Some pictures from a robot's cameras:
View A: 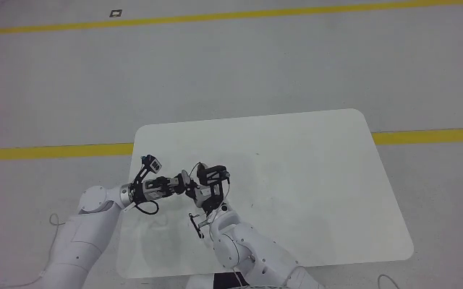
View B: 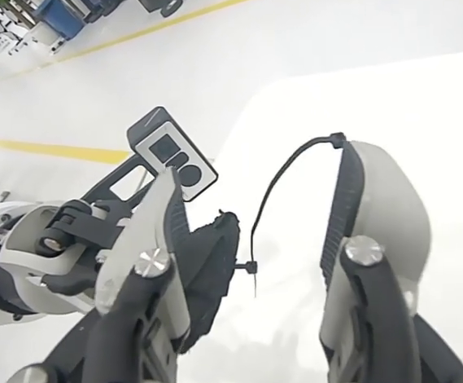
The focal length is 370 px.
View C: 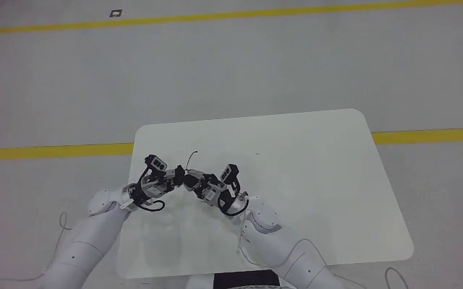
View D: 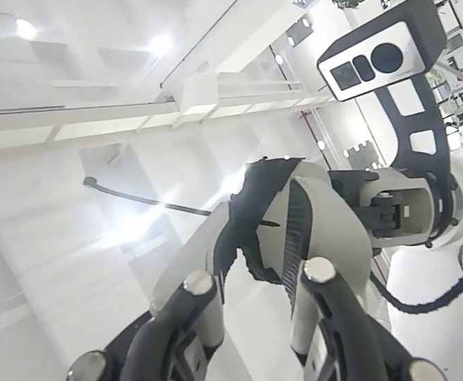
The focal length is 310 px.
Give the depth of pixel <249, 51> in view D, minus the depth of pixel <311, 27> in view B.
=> 382.3 cm
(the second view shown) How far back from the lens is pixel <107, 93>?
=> 310.7 cm
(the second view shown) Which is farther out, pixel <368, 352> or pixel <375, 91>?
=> pixel <375, 91>
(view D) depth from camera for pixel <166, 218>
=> 537.8 cm
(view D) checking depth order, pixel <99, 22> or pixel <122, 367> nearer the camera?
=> pixel <122, 367>
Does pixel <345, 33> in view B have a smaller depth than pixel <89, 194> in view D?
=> yes
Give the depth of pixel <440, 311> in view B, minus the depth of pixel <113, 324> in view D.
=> -440.0 cm
